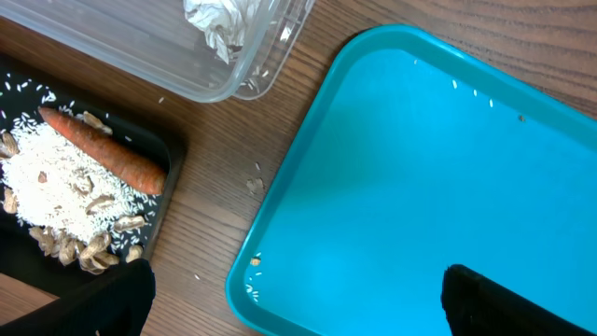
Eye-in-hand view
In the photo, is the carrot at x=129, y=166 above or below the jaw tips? above
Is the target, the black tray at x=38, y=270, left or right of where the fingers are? left
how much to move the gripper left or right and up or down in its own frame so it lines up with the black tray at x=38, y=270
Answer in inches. left: 10.5 inches / down: 6.1 inches
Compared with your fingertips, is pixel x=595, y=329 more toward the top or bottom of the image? bottom
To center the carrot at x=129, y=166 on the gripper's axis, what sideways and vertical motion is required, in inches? left: 5.6 inches / down: 1.4 inches
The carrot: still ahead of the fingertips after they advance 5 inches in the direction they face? yep
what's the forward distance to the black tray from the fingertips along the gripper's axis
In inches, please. approx. 6.2 inches
